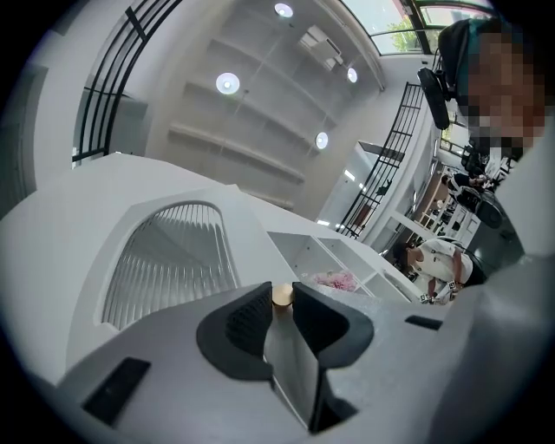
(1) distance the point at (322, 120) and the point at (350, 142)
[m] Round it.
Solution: 1.4
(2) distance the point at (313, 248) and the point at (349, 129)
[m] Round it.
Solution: 5.9
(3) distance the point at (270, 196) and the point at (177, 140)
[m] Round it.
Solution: 3.7
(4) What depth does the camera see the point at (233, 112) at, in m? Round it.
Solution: 3.0
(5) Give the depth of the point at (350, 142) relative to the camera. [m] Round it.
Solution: 4.4
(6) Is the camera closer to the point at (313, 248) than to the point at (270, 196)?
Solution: yep
